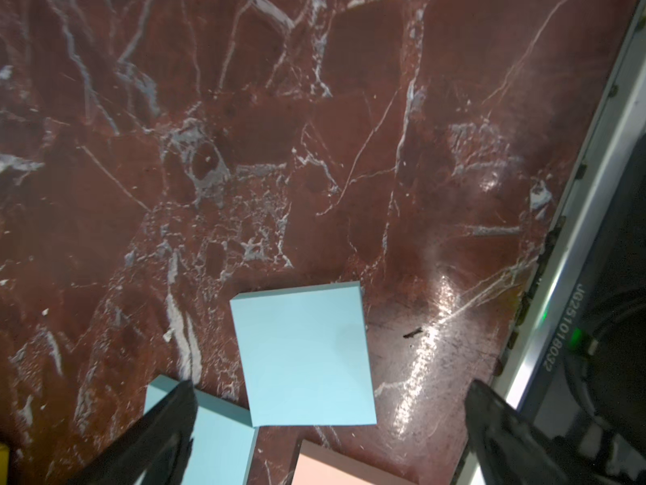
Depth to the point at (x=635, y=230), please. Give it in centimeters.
approximately 12.4 cm

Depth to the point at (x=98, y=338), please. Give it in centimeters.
approximately 20.0 cm

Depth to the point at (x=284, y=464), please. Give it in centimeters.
approximately 18.6 cm

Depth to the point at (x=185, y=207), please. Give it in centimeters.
approximately 17.3 cm

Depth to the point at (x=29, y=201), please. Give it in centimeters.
approximately 19.5 cm

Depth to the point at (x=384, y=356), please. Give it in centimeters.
approximately 16.3 cm

